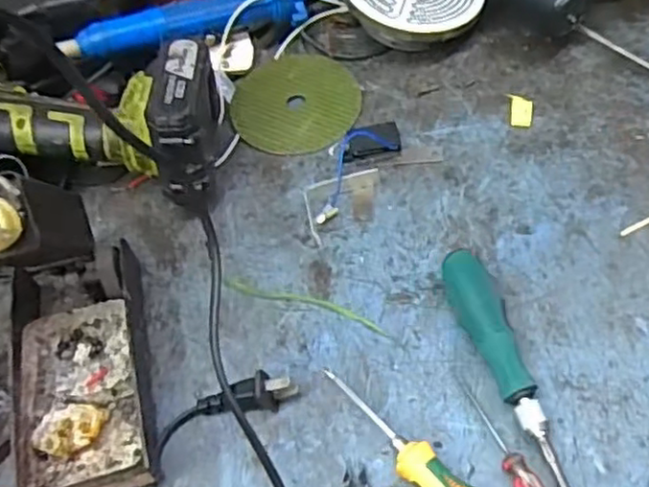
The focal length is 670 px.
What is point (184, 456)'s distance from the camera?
0.401 metres

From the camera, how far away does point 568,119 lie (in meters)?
0.505

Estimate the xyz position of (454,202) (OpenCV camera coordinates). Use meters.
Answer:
(0.095, -0.029, 0.475)

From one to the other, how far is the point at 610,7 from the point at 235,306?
41.6 cm

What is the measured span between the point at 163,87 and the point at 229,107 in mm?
106

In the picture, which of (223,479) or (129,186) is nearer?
(223,479)

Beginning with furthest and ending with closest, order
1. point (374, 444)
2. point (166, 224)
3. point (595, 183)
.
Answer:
point (166, 224) > point (595, 183) > point (374, 444)

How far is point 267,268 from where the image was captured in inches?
18.56

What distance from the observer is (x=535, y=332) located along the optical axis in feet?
1.328

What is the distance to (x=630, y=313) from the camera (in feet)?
1.305

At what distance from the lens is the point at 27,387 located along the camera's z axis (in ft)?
1.373

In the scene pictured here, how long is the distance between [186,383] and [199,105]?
18.5 cm

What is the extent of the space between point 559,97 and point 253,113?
0.246 m

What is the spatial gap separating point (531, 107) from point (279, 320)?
25.5 cm

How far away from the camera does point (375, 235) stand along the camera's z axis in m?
0.472

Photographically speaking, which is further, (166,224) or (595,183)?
(166,224)

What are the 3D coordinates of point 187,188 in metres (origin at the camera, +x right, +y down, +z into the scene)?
(-0.092, -0.037, 0.486)

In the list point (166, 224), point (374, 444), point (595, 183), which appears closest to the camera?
point (374, 444)

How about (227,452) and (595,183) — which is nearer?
(227,452)

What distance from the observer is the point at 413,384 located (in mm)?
400

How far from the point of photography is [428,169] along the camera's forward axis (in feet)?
1.633

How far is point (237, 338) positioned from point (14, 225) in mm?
153

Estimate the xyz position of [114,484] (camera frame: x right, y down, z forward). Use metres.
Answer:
(-0.115, 0.135, 0.389)
